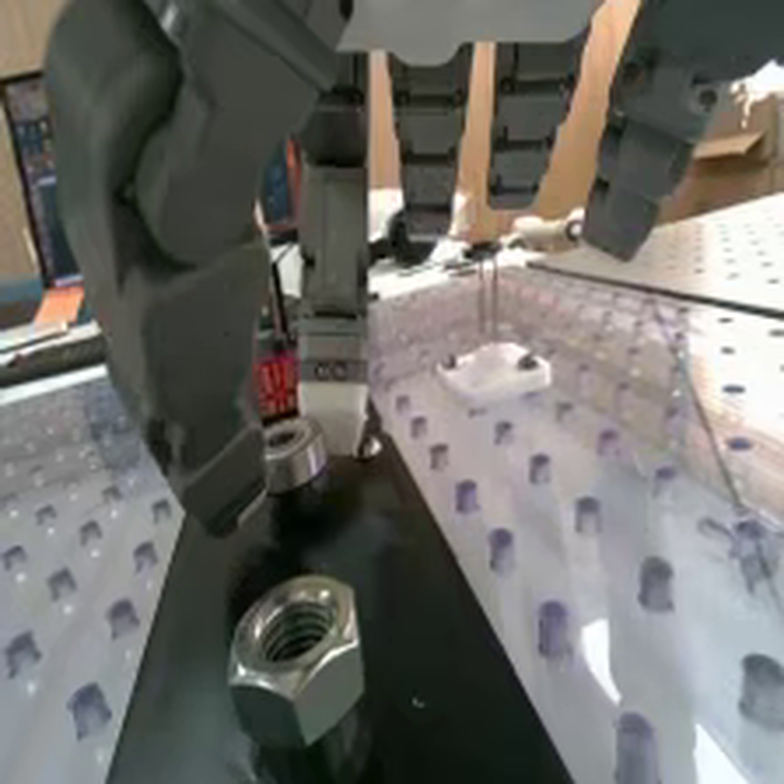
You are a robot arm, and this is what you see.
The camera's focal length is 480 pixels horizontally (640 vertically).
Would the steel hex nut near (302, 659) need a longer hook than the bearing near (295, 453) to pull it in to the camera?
no
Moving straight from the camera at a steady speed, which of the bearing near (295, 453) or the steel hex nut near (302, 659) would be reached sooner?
the steel hex nut
